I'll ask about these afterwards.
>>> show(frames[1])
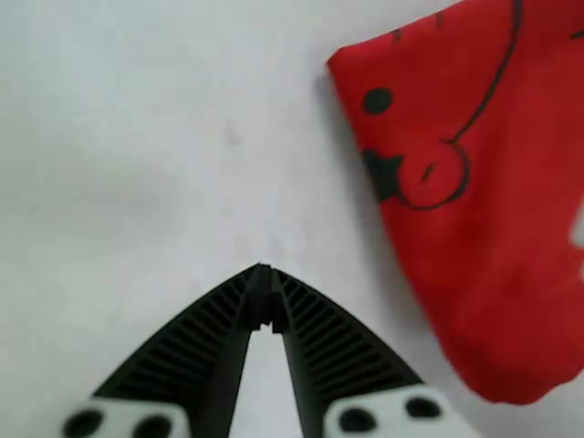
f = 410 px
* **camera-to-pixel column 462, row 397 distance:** 20.8 cm
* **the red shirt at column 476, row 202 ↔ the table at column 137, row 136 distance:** 15.1 cm
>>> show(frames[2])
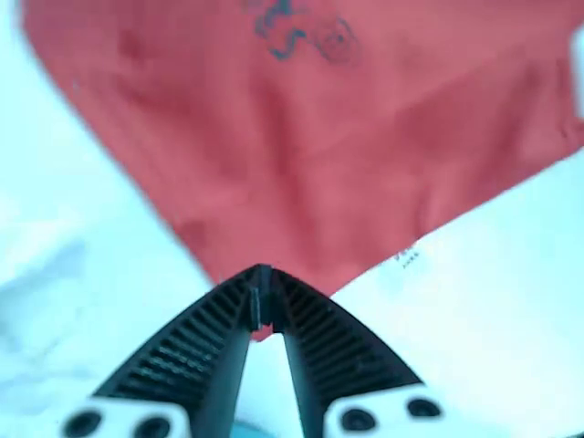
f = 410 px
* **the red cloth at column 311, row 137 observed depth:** 16.5 cm
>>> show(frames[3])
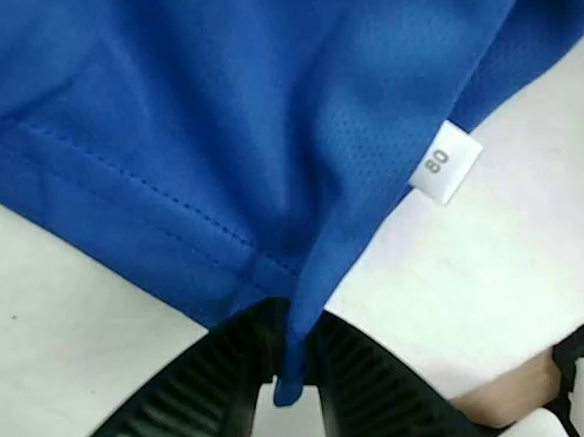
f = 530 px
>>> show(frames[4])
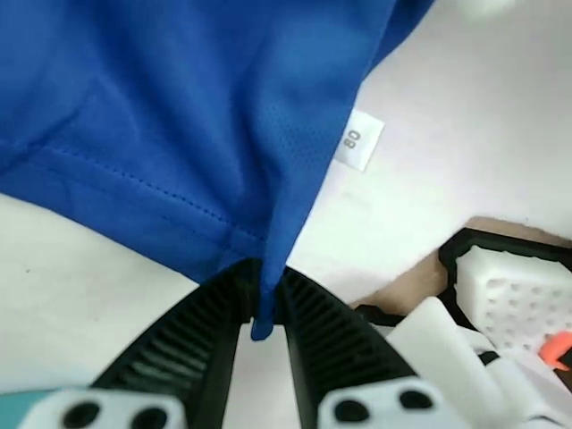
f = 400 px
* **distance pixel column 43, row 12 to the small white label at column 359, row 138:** 9.8 cm
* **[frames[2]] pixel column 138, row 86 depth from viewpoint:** 16.6 cm
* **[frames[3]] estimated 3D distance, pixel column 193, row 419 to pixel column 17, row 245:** 7.5 cm
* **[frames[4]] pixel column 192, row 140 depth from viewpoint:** 12.2 cm
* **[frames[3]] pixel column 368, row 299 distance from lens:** 14.8 cm
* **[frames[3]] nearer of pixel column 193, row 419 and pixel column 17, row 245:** Pixel column 193, row 419
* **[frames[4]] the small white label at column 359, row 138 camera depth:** 13.7 cm
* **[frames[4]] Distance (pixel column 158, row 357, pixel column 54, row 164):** 7.3 cm
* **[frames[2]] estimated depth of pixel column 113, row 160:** 17.6 cm
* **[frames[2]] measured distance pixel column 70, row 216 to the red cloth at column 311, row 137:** 11.4 cm
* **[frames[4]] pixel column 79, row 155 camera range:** 12.4 cm
